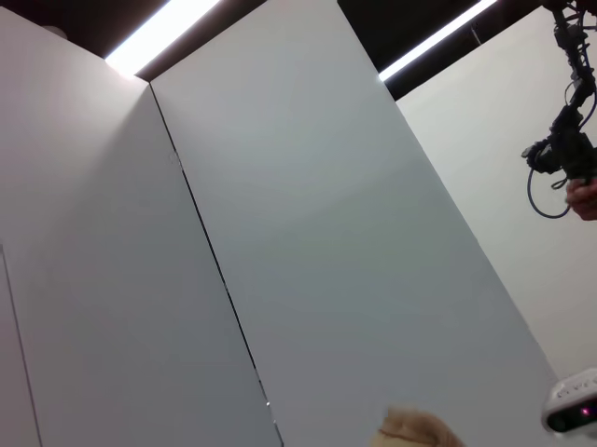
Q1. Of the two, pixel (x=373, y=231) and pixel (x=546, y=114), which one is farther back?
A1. pixel (x=546, y=114)

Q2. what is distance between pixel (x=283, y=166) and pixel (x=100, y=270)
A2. 16 in

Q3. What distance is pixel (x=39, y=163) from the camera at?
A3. 32 in

